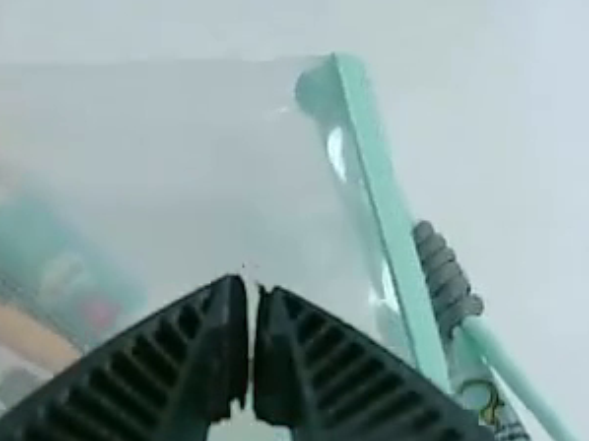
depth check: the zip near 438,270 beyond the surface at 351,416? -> Yes.
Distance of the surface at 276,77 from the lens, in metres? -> 0.366 metres.
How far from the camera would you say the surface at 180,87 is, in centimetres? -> 34.4 centimetres.
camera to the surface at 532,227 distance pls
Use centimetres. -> 36.7 centimetres.
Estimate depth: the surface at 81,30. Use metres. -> 0.347 metres.
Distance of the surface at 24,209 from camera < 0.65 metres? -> Yes.
